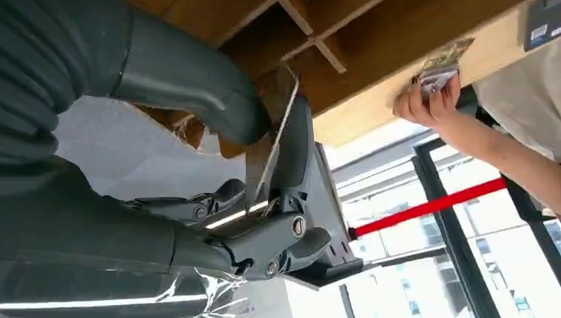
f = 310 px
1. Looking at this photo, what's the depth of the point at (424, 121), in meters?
approximately 0.516 m
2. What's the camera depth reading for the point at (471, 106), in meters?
approximately 0.783 m
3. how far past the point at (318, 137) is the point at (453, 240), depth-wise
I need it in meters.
approximately 2.213 m
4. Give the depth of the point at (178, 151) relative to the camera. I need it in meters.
approximately 2.190 m
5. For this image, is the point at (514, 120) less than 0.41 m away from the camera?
no
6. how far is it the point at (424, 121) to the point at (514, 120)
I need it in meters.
approximately 0.349 m
